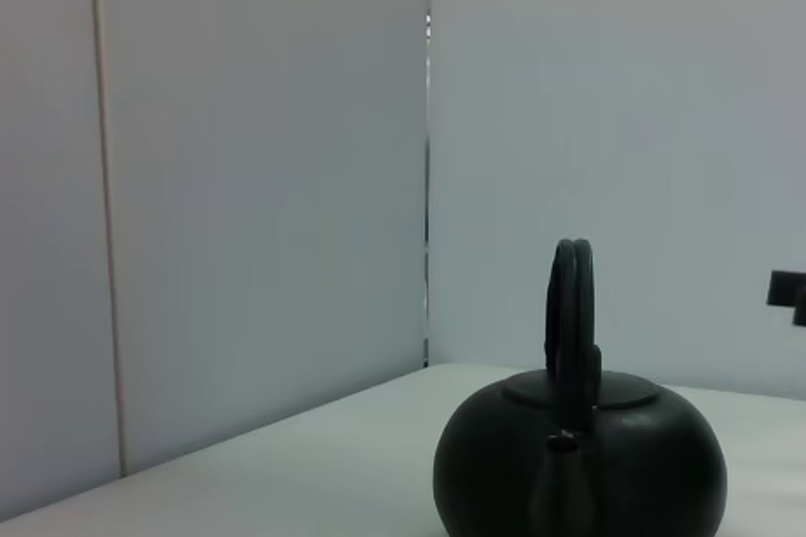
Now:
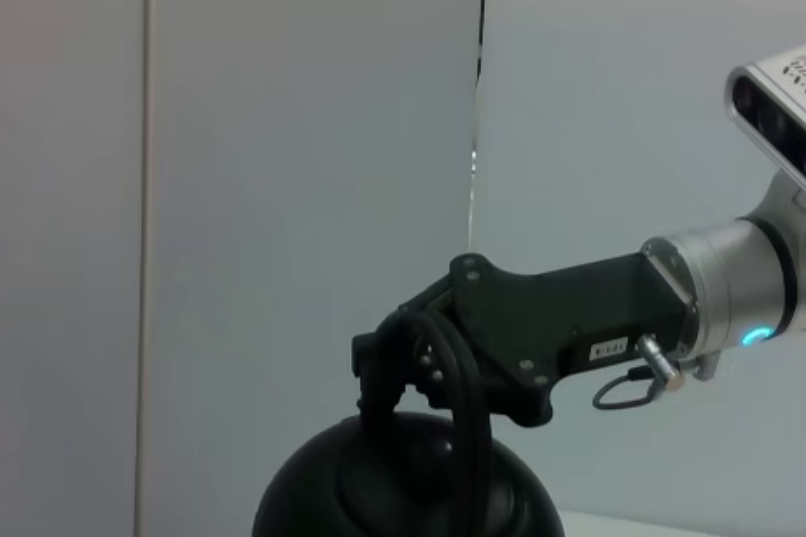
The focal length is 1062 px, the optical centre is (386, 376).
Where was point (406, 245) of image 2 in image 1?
[365, 115]
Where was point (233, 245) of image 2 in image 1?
[192, 122]
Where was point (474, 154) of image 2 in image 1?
[429, 17]
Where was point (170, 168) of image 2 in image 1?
[123, 45]
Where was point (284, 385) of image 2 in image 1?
[253, 262]
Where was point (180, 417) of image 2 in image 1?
[154, 298]
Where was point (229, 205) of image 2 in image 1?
[186, 80]
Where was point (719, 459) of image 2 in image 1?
[680, 313]
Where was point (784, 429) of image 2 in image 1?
[742, 280]
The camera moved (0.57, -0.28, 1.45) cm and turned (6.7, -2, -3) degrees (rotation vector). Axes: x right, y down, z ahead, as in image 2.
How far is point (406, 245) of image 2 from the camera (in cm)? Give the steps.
Same point in image 1: (365, 115)
Lens distortion: small
Corrected for the turn = (365, 115) rotated by (-6.7, 2, 3) degrees = (412, 244)
Shift in x = 412 - 406 = 6 px, too small to triangulate
Depth by eye ≈ 86.6 cm
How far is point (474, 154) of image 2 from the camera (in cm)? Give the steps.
Same point in image 1: (429, 17)
Lens distortion: small
Corrected for the turn = (429, 17) rotated by (-6.7, 2, 3) degrees = (479, 154)
Shift in x = 479 - 474 = 5 px, too small to triangulate
Depth by eye ≈ 95.7 cm
